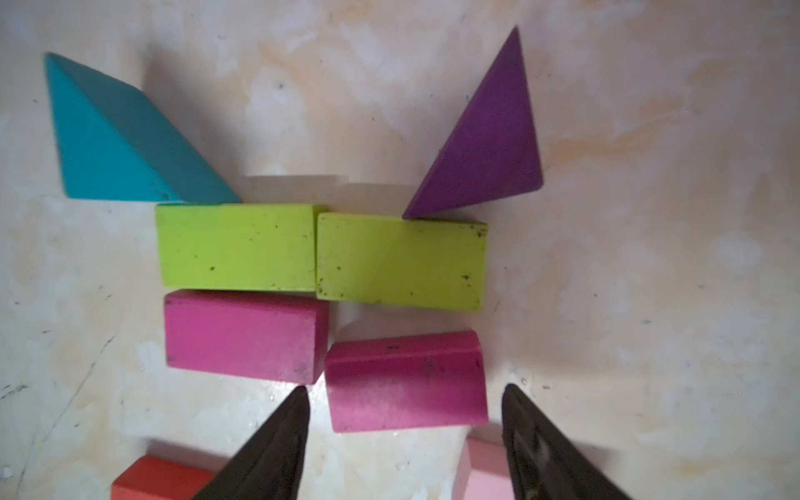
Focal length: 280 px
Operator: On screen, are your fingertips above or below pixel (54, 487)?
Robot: The fingertips appear above pixel (54, 487) in the picture.
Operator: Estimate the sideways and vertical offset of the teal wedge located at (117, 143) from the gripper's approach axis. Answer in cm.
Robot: The alignment correction needed for the teal wedge located at (117, 143) in the end effector's frame is 8.8 cm to the left and 7.6 cm up.
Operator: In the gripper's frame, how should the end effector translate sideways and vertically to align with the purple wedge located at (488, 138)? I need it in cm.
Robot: Go 2.3 cm to the right and 7.8 cm up.
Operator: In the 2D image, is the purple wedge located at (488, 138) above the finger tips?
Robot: Yes.
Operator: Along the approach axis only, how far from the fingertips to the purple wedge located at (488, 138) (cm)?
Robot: Close to 2.0 cm.
